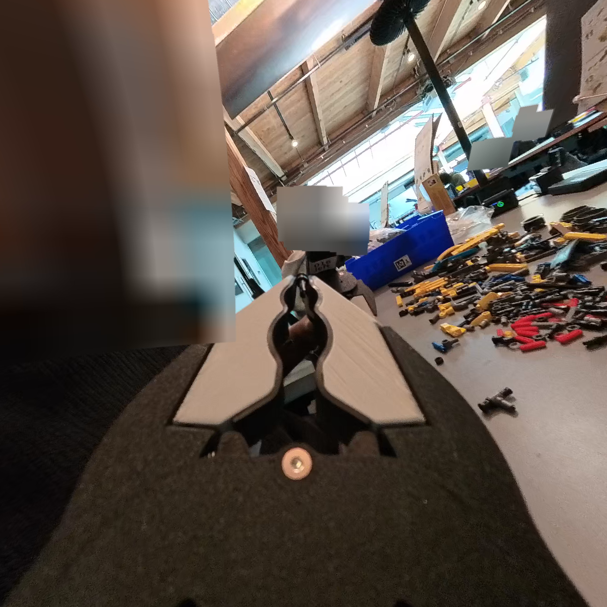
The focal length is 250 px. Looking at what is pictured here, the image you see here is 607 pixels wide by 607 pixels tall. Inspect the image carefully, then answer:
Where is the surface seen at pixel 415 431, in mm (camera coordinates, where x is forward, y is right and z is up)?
(62, 27, -31)

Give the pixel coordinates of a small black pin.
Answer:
(303, 285)

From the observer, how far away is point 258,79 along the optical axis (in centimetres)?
228.7

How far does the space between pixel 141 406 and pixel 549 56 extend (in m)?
0.746

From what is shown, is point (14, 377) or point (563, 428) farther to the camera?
point (14, 377)

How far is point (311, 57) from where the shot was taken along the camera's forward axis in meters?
3.417

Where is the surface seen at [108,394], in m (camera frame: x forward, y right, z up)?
(0.218, -0.167, -0.078)

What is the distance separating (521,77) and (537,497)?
24.902 ft

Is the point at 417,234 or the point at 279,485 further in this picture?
the point at 417,234

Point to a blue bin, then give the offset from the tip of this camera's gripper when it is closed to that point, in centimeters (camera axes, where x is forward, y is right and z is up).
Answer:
[404,256], offset (53.5, 27.2, 11.3)

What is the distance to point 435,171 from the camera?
4.258 ft

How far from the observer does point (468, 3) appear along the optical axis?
13.344ft

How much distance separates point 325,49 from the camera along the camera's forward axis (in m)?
3.410

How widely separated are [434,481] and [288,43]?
307.1 centimetres

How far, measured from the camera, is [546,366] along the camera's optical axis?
0.608 feet

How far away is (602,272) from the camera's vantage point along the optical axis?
0.820 ft

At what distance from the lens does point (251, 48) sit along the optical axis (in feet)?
6.969

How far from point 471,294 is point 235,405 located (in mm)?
390

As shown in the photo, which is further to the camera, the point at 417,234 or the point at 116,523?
the point at 417,234
